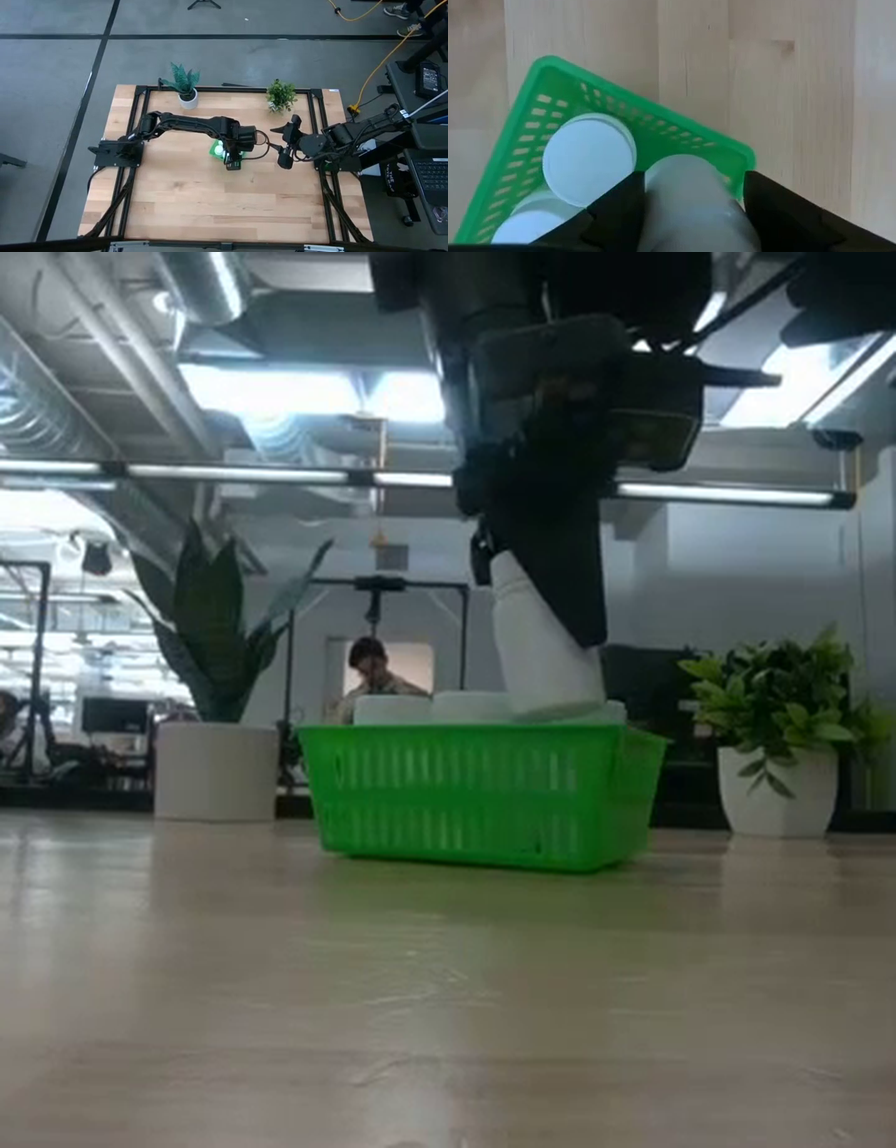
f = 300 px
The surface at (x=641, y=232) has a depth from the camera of 7.6 cm.
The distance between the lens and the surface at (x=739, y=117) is 19.6 cm.
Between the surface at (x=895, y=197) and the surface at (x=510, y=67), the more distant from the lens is the surface at (x=895, y=197).
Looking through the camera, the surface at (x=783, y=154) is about 20.1 cm away.
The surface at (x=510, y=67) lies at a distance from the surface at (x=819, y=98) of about 20.0 cm.
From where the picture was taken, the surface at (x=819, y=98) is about 20.3 cm away.
